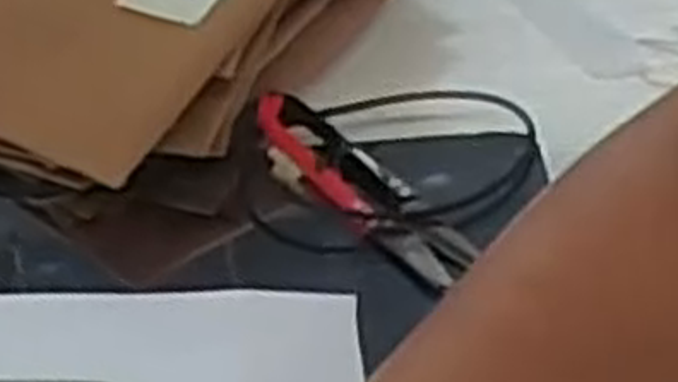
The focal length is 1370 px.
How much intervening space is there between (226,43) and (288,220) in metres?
0.060

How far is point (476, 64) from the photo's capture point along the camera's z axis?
1.707ft

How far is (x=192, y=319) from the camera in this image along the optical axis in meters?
0.399

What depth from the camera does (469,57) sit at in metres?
0.525

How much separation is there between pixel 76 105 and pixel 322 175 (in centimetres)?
8.4

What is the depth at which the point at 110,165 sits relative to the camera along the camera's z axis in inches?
16.69

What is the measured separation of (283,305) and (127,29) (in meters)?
0.120

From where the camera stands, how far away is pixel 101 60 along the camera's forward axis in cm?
45.9

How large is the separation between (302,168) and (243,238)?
31 mm

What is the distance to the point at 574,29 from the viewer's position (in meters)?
0.537

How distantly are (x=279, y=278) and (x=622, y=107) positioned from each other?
0.150 meters

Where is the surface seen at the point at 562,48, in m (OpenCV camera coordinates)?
(0.084, -0.054, 0.528)

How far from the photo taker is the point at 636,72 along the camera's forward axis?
1.673 feet

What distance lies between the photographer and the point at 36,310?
0.405 m

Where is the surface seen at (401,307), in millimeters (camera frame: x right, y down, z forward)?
(18, 34, 403)

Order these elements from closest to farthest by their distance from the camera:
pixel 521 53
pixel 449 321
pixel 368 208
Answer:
1. pixel 449 321
2. pixel 368 208
3. pixel 521 53

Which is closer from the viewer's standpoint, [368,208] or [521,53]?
[368,208]

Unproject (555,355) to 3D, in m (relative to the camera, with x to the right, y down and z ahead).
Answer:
(0.045, 0.035, 0.293)

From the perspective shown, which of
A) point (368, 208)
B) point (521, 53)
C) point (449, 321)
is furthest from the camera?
point (521, 53)

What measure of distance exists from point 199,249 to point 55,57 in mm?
82

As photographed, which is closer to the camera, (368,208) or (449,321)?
(449,321)

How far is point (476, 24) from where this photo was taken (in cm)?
54.7
